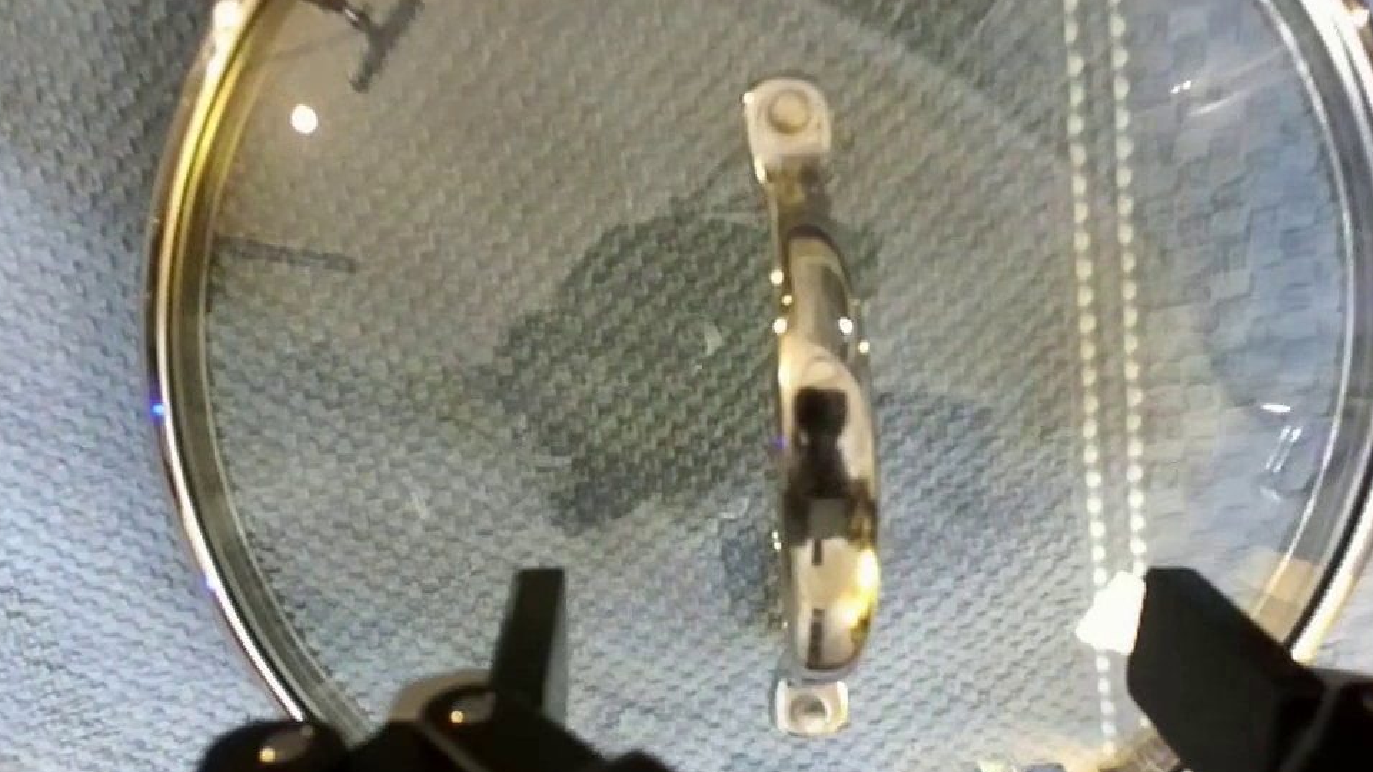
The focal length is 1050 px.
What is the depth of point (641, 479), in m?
0.23
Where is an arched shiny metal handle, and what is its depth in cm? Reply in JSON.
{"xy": [821, 375], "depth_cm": 15.8}
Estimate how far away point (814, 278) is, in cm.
16.1
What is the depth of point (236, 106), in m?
0.20
